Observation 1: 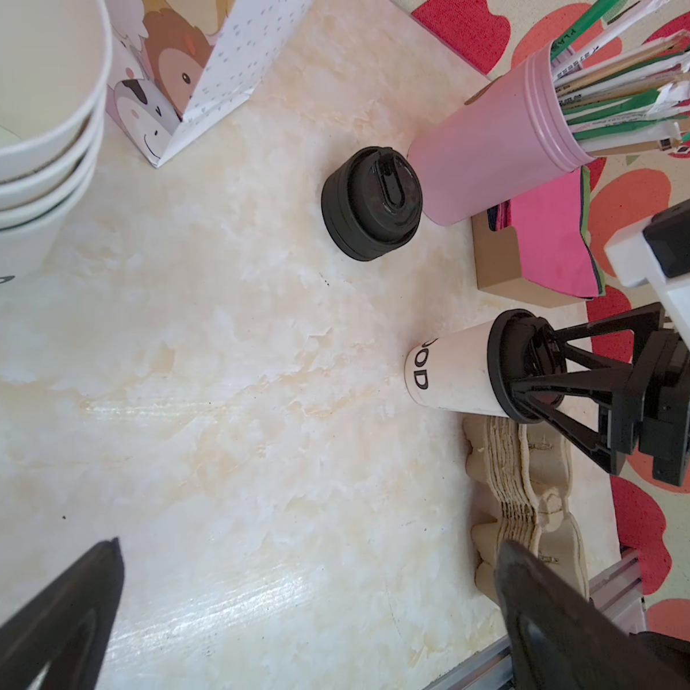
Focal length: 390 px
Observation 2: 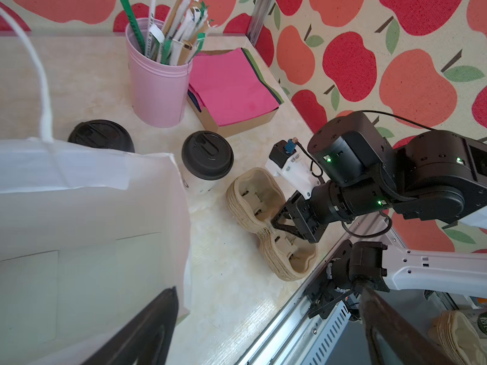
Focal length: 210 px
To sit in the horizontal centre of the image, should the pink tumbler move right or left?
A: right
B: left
A
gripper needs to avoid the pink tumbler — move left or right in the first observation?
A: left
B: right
A
